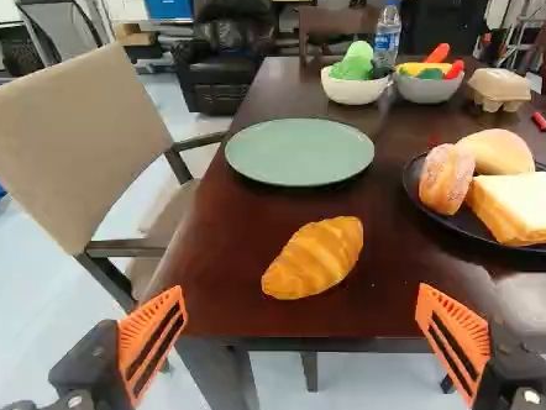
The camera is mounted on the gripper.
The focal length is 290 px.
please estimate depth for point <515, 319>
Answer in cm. 24.5 centimeters, roughly.
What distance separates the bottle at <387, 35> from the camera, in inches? Roughly 30.6 inches from the viewpoint.
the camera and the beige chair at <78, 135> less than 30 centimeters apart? No.
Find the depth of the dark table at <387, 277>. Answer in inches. Looks like 11.8 inches.
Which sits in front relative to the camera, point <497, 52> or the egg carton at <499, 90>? The egg carton at <499, 90>.
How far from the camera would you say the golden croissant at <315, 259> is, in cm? About 27.9 centimeters.
